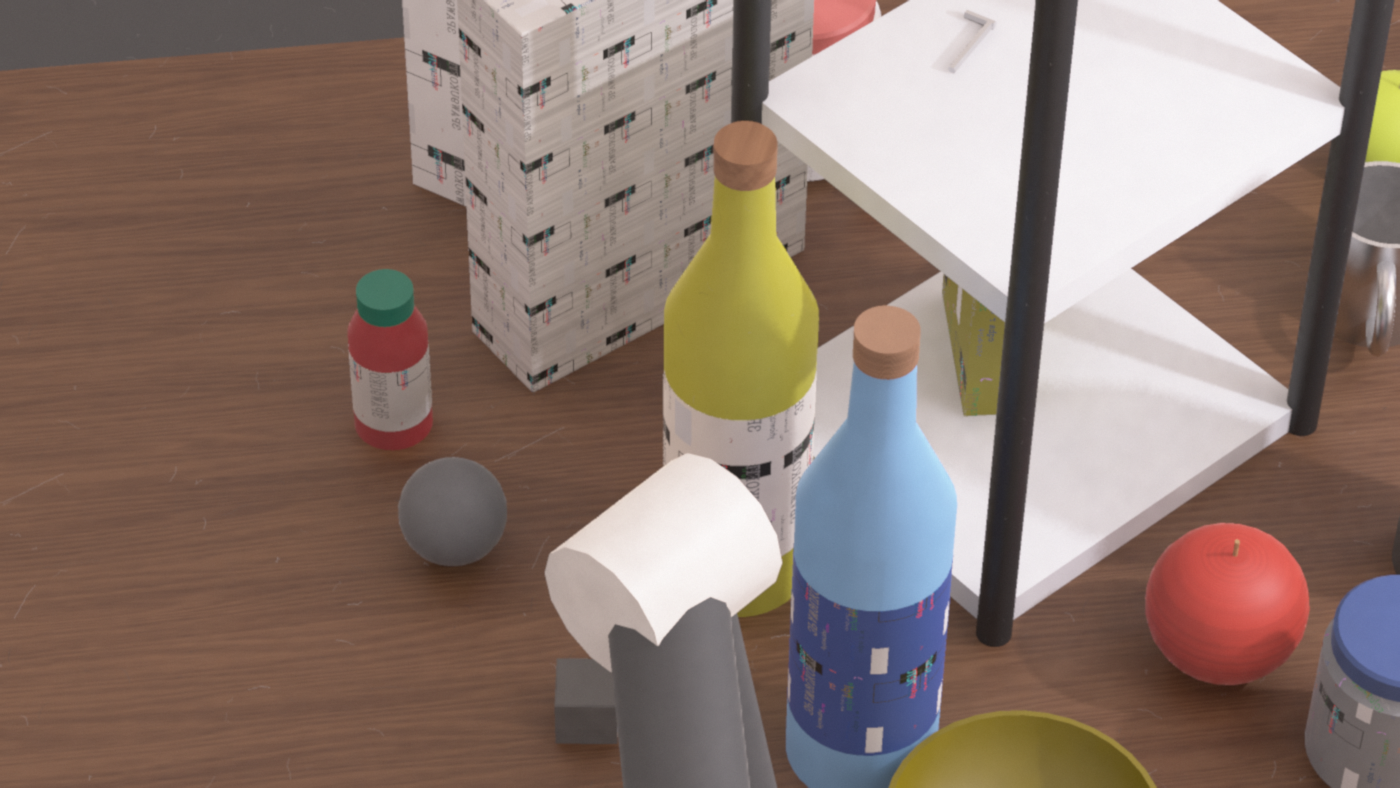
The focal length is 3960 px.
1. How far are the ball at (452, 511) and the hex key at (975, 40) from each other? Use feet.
1.2 feet
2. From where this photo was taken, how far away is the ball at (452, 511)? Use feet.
6.7 feet
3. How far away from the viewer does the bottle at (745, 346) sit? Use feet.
6.3 feet
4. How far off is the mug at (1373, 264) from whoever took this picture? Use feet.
7.0 feet
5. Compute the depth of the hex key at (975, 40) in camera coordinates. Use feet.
6.6 feet
